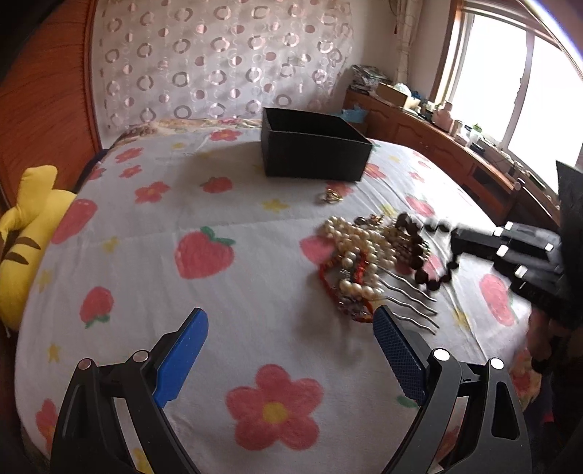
If you stretched a string from the point at column 289, row 259 straight to the point at column 413, row 279, how long would it be? Answer: 11.3 cm
What's the range from the camera to the point at column 466, row 178? Answer: 100.8 cm
Is the point at column 324, row 169 nearer than 40 cm to the camera or not? Answer yes or no. Answer: yes
Determine the distance from the point at column 160, row 105 to the point at column 190, row 285. Answer: 209.3 cm
